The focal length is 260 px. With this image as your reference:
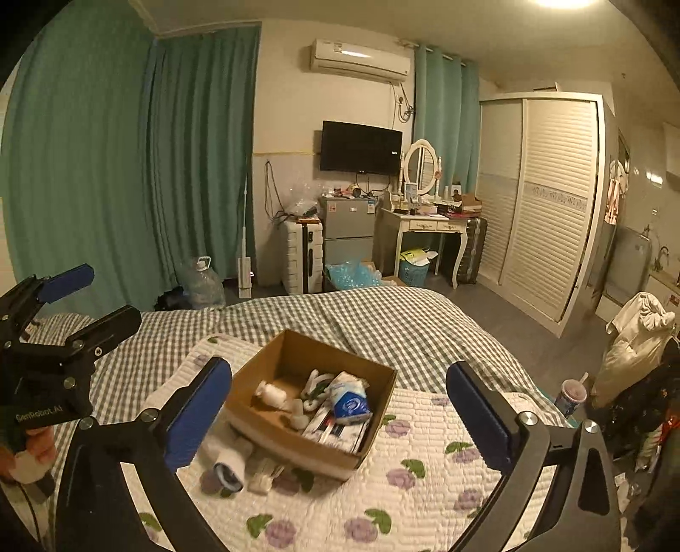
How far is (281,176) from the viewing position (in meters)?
1.954

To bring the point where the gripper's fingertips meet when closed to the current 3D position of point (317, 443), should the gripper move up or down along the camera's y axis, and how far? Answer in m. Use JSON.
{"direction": "down", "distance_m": 0.155}

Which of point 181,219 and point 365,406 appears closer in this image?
point 365,406

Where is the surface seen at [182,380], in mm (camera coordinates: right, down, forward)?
(-326, 197, 446)

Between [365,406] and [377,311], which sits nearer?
[365,406]

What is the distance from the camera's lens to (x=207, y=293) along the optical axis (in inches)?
62.93

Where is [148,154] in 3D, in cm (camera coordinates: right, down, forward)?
(-153.5, -104.9, 147.7)

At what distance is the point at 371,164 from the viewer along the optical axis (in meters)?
2.061

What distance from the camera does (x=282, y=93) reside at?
166.0cm

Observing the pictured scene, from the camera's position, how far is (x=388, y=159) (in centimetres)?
208.0

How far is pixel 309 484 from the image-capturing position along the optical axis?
1.001 ft

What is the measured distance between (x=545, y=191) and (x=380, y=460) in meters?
2.339

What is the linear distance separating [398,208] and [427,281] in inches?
30.96

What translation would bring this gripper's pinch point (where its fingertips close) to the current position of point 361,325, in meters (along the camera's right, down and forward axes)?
(0.052, 0.066, 0.528)

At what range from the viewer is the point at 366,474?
0.324m

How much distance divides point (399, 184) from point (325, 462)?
228.2 cm

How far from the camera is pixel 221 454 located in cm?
28.3

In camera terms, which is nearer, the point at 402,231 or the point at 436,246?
the point at 402,231

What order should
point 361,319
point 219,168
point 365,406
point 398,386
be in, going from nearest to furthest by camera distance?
point 365,406 < point 398,386 < point 361,319 < point 219,168

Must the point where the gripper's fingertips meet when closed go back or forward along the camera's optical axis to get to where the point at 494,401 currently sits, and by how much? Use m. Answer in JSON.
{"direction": "back", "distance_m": 0.055}

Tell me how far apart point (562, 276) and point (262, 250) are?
2549mm

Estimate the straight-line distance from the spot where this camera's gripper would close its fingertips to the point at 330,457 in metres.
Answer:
0.238

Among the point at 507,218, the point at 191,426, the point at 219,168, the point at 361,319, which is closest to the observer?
the point at 191,426

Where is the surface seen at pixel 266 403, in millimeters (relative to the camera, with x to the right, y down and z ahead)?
(-126, 202, 405)

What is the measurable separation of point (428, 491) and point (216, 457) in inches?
12.28

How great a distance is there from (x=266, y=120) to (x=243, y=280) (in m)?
1.338

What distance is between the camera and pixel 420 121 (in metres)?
2.002
